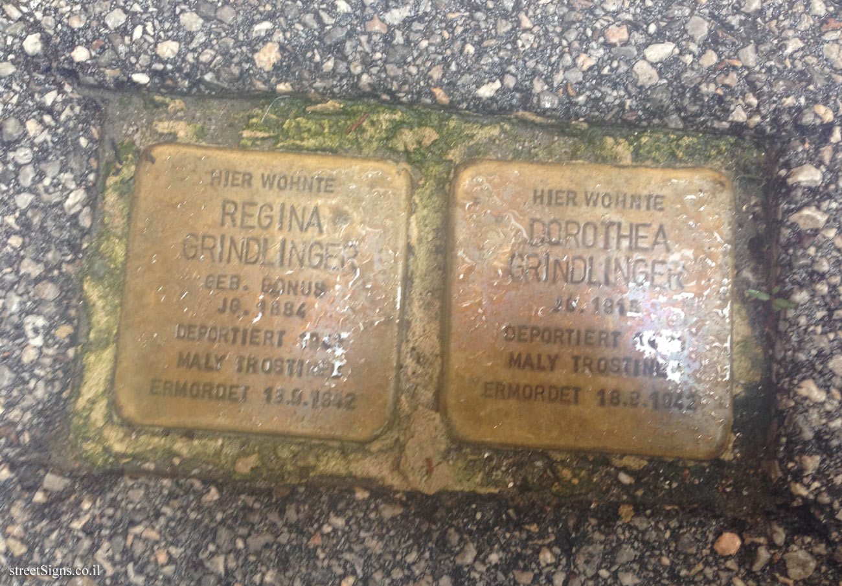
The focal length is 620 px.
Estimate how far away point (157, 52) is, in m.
0.22
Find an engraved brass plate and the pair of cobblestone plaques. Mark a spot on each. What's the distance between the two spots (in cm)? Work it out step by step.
Engraved brass plate: at (590, 307), depth ≈ 21.1 cm
Pair of cobblestone plaques: at (404, 300), depth ≈ 21.9 cm
Offset in the image plane ≈ 6.3 cm
Depth offset = 21.9 − 21.1 = 0.8 cm
Straight-line distance = √(offset in the image plane² + depth offset²) = √(6.3² + 0.8²) = 6.4 cm
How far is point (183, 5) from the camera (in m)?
0.23
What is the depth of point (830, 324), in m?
0.21
